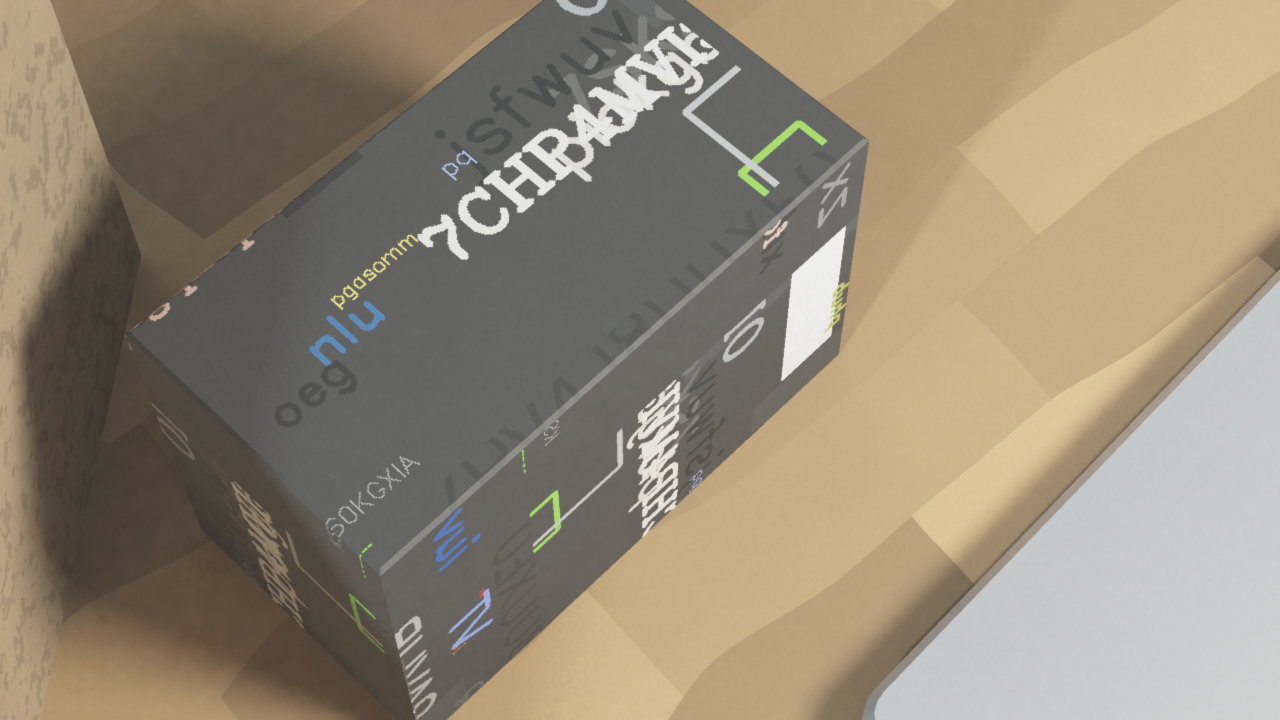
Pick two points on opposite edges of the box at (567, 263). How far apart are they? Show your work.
Physical span ≈ 14.3 cm
Edges: (241, 568), (776, 69)
Span in the image = sqrt((776 - 241)^2 + (568 - 69)^2) = 732 px
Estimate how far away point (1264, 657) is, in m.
0.45
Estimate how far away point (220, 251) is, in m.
0.51
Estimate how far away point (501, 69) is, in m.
0.43
